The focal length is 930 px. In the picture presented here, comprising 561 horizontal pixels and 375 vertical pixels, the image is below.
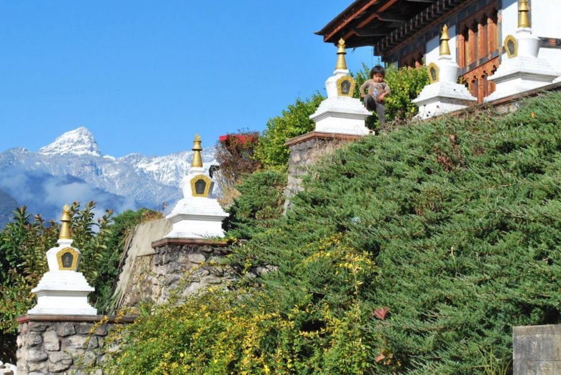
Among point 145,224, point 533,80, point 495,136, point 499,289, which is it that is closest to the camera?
point 499,289

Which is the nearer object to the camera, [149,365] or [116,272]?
[149,365]

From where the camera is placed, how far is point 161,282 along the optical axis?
13.7 metres

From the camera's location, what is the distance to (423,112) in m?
13.4

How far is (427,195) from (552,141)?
1396 mm

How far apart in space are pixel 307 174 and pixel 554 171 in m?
4.91

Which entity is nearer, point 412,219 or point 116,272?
point 412,219

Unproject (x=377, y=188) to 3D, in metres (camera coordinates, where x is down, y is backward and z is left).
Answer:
(0.01, -10.90, -1.14)

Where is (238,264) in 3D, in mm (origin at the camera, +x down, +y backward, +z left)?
(1110, -13300, 604)

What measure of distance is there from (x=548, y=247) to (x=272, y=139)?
481 inches

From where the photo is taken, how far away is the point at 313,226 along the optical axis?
1135 centimetres

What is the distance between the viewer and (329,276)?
33.4 ft

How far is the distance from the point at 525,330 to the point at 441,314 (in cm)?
147

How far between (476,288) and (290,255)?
129 inches

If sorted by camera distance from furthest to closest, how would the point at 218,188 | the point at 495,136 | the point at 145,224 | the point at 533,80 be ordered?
the point at 218,188 > the point at 145,224 > the point at 533,80 > the point at 495,136

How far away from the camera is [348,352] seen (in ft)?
29.7

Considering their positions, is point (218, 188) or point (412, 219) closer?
point (412, 219)

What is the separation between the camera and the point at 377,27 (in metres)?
22.2

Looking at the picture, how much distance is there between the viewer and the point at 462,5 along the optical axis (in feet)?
62.7

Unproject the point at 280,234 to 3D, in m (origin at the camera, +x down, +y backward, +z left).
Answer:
(0.61, -12.03, 0.00)

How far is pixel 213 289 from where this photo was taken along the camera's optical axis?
11629mm

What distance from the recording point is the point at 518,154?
9286mm

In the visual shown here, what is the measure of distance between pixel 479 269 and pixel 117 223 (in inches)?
498
